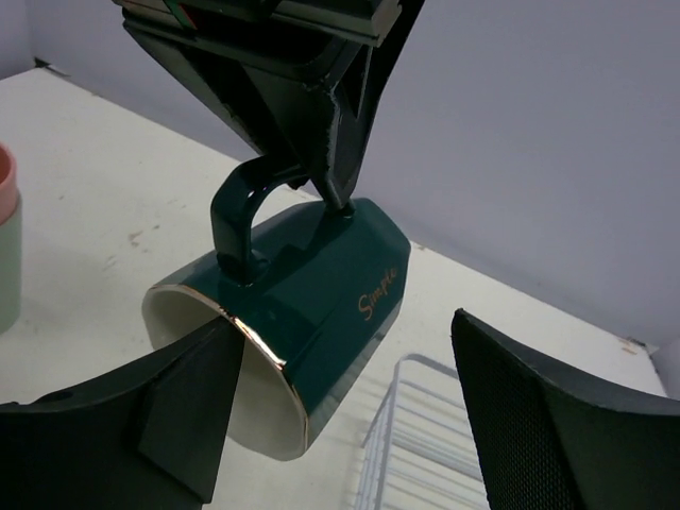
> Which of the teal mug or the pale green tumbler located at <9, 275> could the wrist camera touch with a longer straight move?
The pale green tumbler
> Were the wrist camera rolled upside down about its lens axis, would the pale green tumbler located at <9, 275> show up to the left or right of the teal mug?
Right
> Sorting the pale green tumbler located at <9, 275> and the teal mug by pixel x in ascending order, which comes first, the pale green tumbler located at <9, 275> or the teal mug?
The pale green tumbler
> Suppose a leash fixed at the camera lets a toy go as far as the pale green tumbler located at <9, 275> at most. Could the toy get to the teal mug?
Yes
